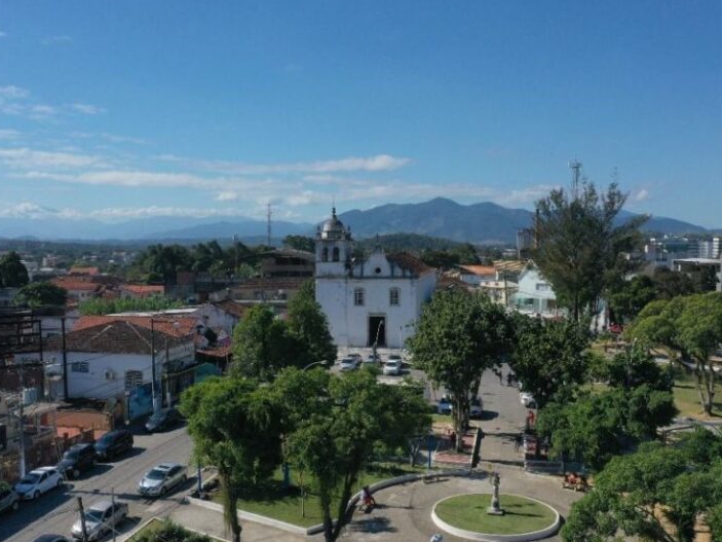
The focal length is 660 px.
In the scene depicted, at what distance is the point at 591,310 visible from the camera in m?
51.4

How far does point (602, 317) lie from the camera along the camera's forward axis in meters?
66.4

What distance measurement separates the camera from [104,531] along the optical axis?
779 inches

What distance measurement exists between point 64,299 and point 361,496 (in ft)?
218

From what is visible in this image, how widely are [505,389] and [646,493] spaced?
28.7 m

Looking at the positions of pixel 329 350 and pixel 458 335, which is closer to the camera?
pixel 458 335

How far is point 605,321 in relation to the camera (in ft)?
211

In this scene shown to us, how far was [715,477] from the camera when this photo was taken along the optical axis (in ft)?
39.6

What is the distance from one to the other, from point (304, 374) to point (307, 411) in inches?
45.4

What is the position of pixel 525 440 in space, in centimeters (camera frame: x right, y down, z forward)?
(683, 705, 2759)

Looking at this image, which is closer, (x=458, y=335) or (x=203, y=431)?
(x=203, y=431)

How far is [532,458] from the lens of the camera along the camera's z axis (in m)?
26.6

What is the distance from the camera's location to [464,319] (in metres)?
27.8

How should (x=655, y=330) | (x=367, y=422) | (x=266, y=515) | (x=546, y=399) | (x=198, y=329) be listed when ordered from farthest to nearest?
(x=198, y=329), (x=655, y=330), (x=546, y=399), (x=266, y=515), (x=367, y=422)

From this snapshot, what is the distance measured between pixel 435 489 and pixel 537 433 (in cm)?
453

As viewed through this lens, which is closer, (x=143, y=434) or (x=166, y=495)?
(x=166, y=495)

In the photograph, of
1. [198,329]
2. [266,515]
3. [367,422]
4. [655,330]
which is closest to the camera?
[367,422]

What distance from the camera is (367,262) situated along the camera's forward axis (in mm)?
53764

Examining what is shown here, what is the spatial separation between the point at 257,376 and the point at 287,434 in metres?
15.0

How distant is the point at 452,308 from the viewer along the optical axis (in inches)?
1149

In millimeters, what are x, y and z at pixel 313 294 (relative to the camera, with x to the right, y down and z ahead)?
(-4219, 2119, 59100)

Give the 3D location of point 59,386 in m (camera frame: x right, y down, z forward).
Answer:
(-16.79, 6.40, 36.62)

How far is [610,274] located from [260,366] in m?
28.1
